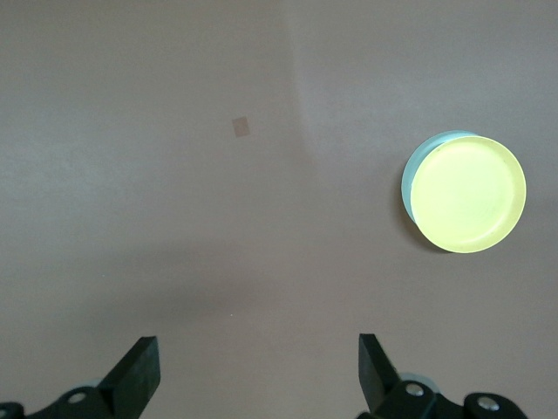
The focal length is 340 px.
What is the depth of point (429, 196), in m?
0.555
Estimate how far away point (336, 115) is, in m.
0.550
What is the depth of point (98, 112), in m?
0.547
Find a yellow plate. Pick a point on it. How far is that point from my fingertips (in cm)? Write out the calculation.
Where the fingertips would meet: pixel (260, 341), depth ≈ 16.4 cm
Yellow plate: pixel (467, 189), depth ≈ 55.5 cm
Ahead = object depth − fingertip depth = 55.5 − 16.4 = 39.1 cm
Right of the fingertips ≈ 31.7 cm
Down from the fingertips ≈ -10.1 cm
Straight-line distance = √(ahead² + right² + down²) = √(39.1² + 31.7² + (-10.1)²) = 51.3 cm
